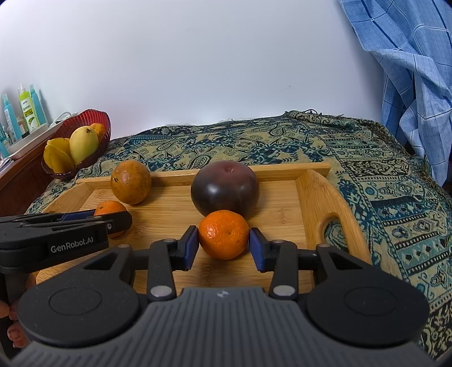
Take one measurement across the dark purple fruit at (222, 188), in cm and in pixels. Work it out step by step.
Actual size ≈ 6.4 cm
Edge pixels: (191, 187), (258, 190)
Size in the image = √((258 - 191)² + (190 - 187)²) = 67 px
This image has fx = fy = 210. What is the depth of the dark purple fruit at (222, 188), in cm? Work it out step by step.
Depth = focal length × actual size / size in the image = 210 × 6.4 / 67 = 20.1 cm
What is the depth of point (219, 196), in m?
0.18
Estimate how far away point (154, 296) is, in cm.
5.4
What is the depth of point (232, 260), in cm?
16.6
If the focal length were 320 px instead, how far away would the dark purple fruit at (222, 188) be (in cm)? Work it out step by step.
Depth = focal length × actual size / size in the image = 320 × 6.4 / 67 = 30.6 cm
